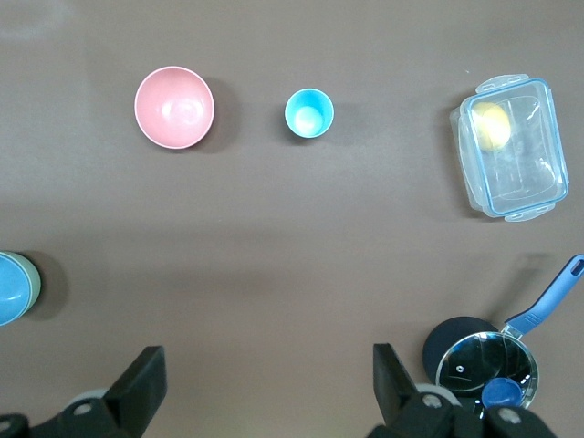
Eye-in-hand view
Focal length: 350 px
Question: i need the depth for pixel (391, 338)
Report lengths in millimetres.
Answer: Maybe 678 millimetres.

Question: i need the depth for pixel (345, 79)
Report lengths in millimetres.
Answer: Maybe 627 millimetres.

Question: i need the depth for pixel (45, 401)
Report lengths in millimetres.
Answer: Maybe 712 millimetres.

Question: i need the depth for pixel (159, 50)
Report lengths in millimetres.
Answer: Maybe 630 millimetres.

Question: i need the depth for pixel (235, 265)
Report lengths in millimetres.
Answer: Maybe 670 millimetres.

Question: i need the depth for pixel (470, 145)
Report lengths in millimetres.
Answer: Maybe 575 millimetres.

